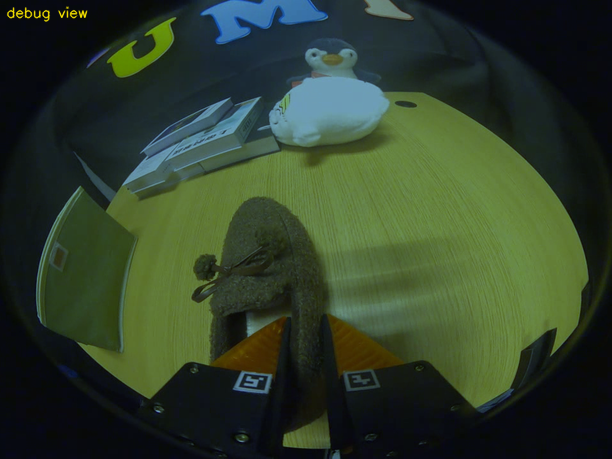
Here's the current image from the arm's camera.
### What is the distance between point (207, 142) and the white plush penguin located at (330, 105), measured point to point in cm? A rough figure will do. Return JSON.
{"answer_cm": 21}

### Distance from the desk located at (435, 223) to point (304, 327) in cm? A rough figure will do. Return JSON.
{"answer_cm": 17}

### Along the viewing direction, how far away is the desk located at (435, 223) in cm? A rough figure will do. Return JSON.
{"answer_cm": 18}

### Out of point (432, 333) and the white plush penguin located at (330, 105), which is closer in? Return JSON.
{"answer": "point (432, 333)"}

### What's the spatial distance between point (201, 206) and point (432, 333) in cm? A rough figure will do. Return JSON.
{"answer_cm": 34}

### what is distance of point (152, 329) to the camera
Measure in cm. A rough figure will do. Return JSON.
{"answer_cm": 17}

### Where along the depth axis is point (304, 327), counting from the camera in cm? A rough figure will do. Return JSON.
{"answer_cm": 11}

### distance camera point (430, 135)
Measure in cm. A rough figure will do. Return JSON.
{"answer_cm": 27}

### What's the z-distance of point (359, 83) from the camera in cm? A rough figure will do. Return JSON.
{"answer_cm": 21}

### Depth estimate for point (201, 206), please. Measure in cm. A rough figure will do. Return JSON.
{"answer_cm": 28}

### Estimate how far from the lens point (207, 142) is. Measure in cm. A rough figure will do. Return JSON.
{"answer_cm": 29}

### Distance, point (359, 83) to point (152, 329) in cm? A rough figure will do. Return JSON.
{"answer_cm": 48}

